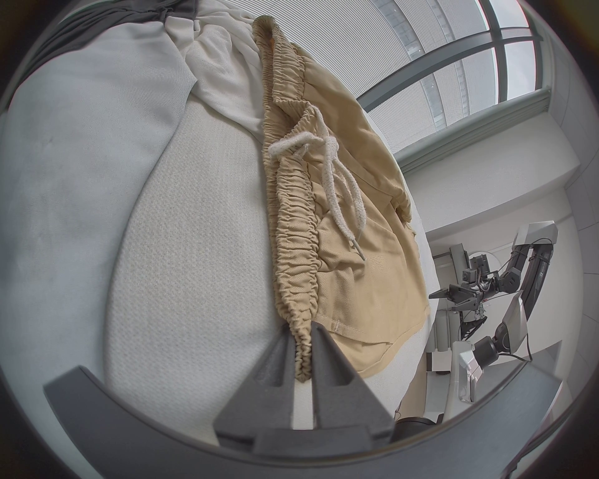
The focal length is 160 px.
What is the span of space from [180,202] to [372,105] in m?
1.556

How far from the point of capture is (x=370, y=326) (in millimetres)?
124

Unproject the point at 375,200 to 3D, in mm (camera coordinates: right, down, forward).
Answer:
(101, -53, 200)

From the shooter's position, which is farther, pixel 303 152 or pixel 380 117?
pixel 380 117

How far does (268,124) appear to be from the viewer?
10.2cm

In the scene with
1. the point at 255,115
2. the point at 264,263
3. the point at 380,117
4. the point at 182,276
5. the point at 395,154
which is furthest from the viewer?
the point at 395,154

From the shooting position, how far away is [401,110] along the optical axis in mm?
1015

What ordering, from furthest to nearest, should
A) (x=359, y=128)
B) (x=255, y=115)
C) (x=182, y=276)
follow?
(x=359, y=128) → (x=255, y=115) → (x=182, y=276)

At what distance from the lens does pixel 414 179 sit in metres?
1.616

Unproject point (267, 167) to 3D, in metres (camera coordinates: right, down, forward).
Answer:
(-0.021, -0.048, 0.100)

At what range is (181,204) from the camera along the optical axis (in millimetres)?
65

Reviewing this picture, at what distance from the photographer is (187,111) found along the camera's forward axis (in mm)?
75

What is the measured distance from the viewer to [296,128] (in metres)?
0.098

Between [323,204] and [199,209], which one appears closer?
[199,209]

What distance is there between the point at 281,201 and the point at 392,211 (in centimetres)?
21.2

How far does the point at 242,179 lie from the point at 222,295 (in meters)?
0.069

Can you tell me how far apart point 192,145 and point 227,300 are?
0.088 m

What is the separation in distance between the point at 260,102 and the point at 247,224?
0.114 m

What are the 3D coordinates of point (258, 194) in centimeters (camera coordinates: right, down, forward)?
(-2.6, -2.9, 9.8)

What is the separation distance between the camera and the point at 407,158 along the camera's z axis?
4.666ft

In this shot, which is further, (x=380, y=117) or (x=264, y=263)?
(x=380, y=117)

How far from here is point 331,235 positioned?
10.6 cm

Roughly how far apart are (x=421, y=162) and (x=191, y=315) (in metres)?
2.194
